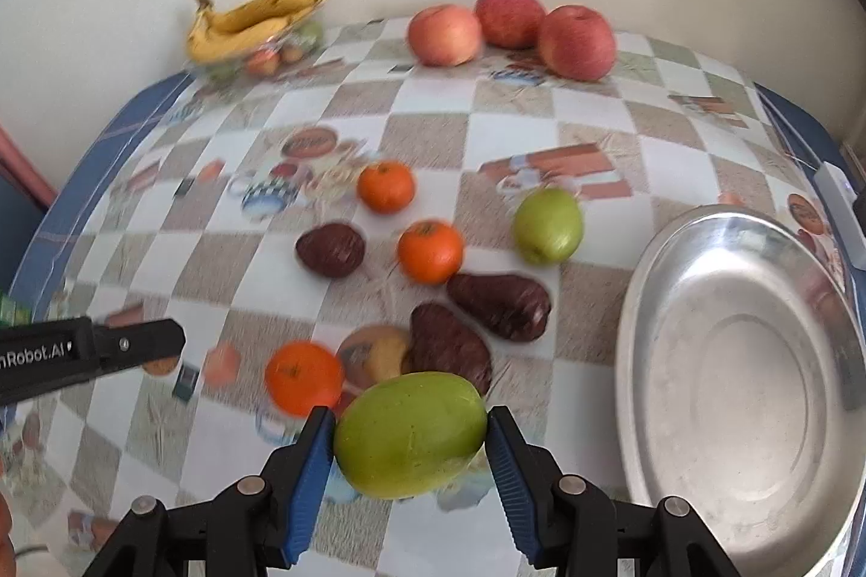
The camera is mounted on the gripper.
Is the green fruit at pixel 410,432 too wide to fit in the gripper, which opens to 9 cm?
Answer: no
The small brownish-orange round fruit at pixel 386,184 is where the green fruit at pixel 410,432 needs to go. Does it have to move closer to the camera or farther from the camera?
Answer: farther
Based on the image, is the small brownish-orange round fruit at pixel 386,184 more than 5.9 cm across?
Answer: no
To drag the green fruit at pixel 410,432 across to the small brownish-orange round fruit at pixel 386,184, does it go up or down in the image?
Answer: up
